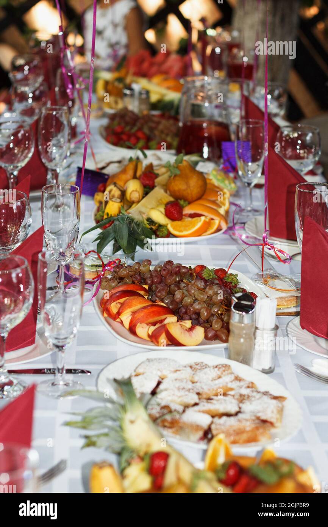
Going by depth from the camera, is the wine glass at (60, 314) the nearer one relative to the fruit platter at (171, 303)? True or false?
True
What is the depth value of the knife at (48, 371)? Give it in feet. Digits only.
4.9
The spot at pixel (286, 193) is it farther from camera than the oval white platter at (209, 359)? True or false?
True
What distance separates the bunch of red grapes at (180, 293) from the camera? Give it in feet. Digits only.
5.3
